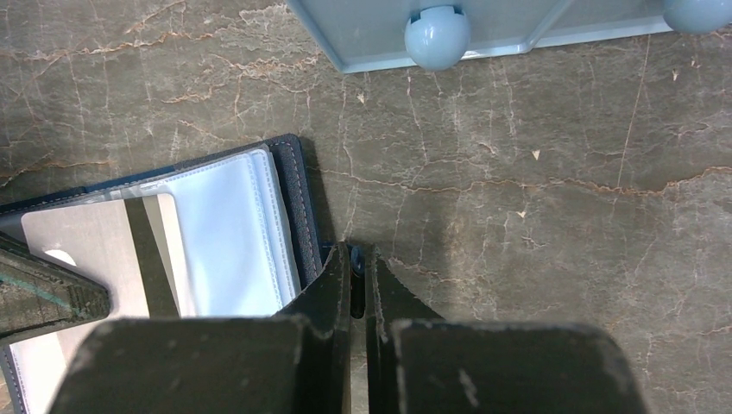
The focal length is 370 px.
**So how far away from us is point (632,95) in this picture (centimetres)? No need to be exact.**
From where the picture was taken, point (632,95) is about 14 cm away.

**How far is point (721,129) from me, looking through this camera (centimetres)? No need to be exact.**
In this image, the depth of point (721,129) is roughly 14 cm.

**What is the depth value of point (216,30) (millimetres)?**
The z-distance from the camera to point (216,30) is 154 mm.

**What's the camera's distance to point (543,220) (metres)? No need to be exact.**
The camera sees point (543,220) at a depth of 0.15 m.

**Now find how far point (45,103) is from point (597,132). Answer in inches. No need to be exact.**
As the crow flies, point (597,132) to point (45,103) is 9 in.

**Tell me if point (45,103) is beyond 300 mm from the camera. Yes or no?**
no

